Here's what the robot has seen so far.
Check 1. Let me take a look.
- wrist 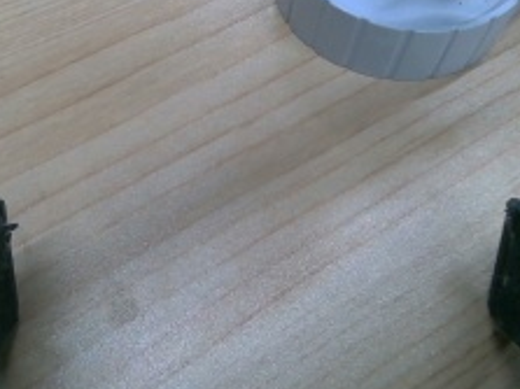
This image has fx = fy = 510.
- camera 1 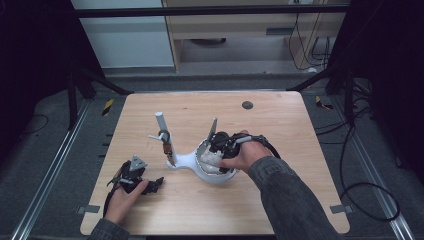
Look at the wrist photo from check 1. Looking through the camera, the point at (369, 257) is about 4.0 inches away.
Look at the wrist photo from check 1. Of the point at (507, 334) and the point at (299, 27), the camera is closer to the point at (507, 334).
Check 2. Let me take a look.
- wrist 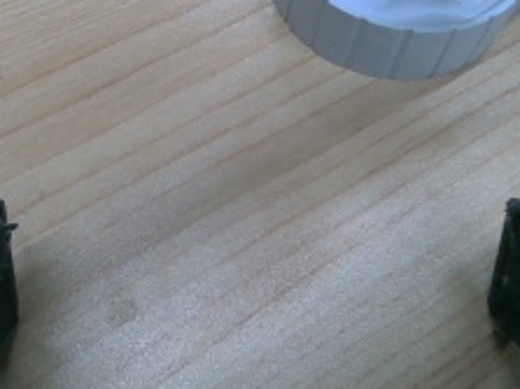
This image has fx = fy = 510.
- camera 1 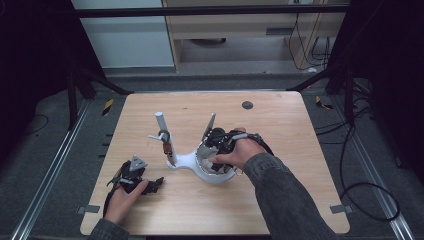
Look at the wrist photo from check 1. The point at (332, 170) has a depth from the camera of 4.4 inches.
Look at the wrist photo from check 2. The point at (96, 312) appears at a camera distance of 3.6 inches.
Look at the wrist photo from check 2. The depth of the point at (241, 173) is 4.3 inches.
